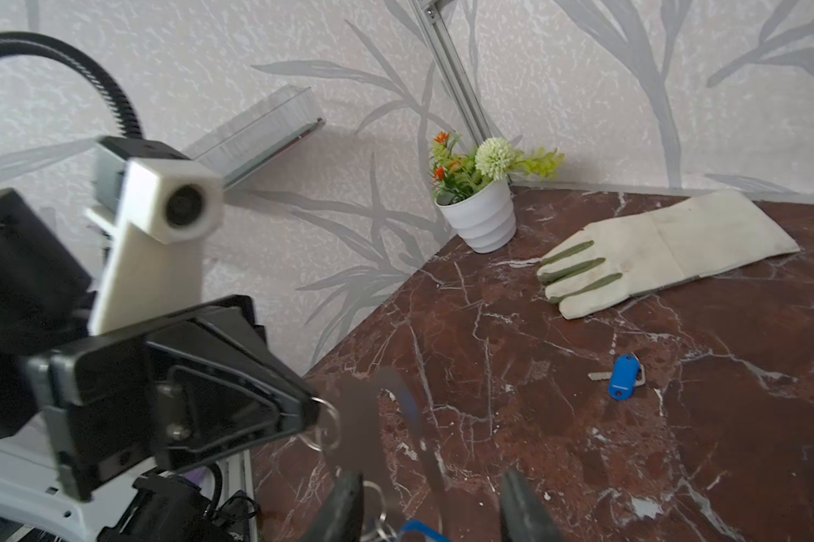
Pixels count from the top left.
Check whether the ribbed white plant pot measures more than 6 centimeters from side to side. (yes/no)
yes
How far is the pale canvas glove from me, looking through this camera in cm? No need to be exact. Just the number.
47
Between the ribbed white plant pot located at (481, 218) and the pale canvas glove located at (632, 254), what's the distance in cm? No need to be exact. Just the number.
24
